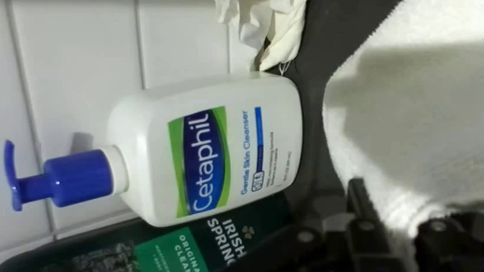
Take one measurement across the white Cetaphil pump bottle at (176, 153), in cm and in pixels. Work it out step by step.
Actual size ≈ 19.9 cm
Opposite edges: (11, 189), (301, 127)
Size in pixels = √((301 − 11)² + (189 − 127)²) = 297 px
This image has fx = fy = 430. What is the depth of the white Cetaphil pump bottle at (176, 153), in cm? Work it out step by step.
Distance from the camera = focal length × actual size / size in pixels = 430 × 19.9 / 297 = 28.8 cm
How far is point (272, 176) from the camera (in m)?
0.35
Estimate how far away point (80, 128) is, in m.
0.29
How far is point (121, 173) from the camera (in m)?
0.27
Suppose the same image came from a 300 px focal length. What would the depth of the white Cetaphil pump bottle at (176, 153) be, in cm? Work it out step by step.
Distance from the camera = focal length × actual size / size in pixels = 300 × 19.9 / 297 = 20.1 cm
